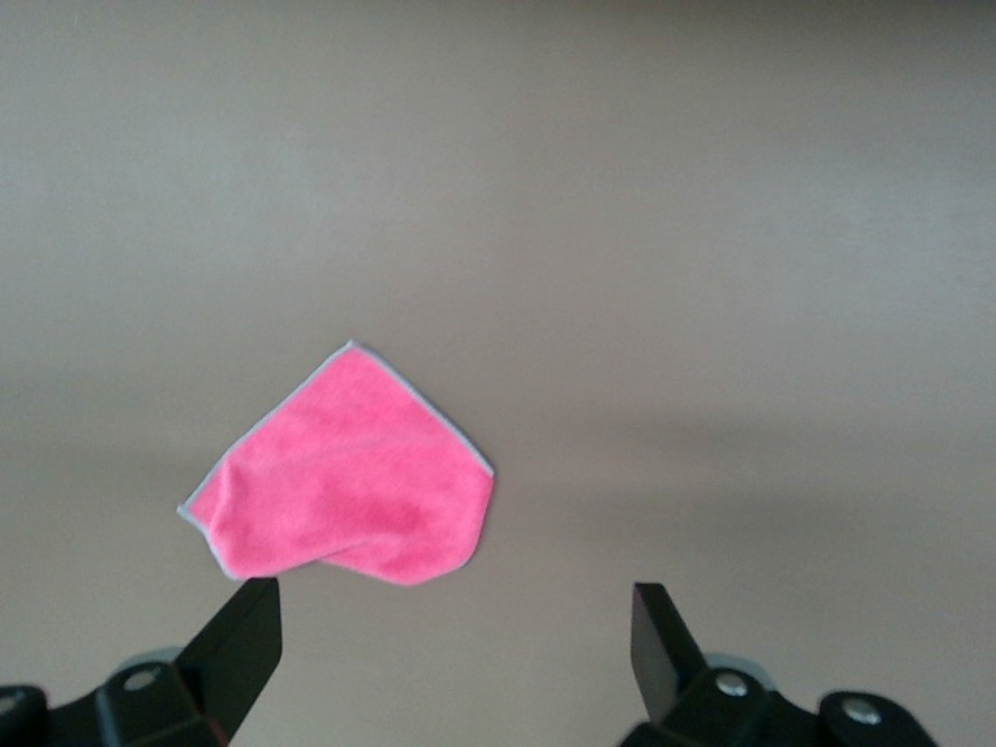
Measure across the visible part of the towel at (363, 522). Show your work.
True span ~ 20.7 cm
Edge pixels: (262, 421), (422, 581)
Span in pixels = sqrt((422 - 262)**2 + (581 - 421)**2) = 226 px
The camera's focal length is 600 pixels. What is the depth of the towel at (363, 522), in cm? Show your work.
Distance from the camera = focal length * true span / span in pixels = 600 * 20.7 / 226 = 55.0 cm
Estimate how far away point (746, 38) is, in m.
0.492
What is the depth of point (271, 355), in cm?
53.8
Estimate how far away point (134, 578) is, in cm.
56.6
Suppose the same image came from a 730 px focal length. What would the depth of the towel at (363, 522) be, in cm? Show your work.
Distance from the camera = focal length * true span / span in pixels = 730 * 20.7 / 226 = 66.9 cm
